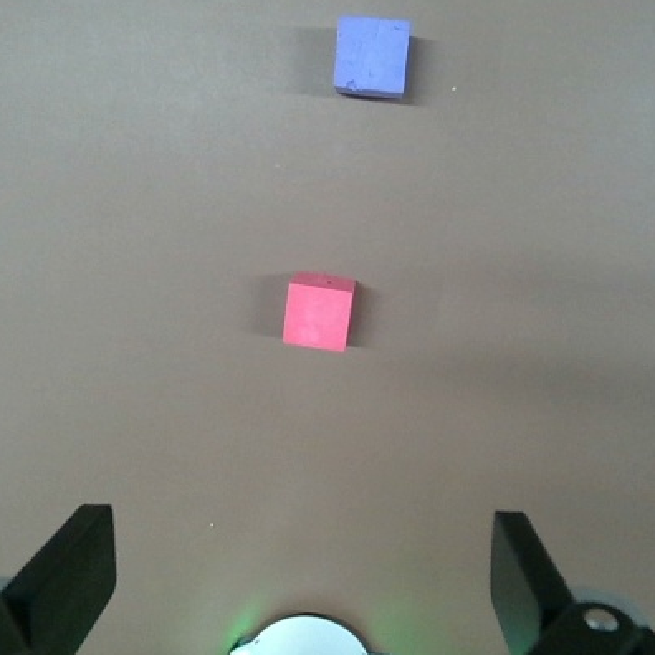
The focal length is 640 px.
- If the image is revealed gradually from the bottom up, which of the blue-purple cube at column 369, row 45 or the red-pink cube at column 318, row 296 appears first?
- the red-pink cube
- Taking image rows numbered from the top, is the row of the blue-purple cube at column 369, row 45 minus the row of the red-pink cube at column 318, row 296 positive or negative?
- negative
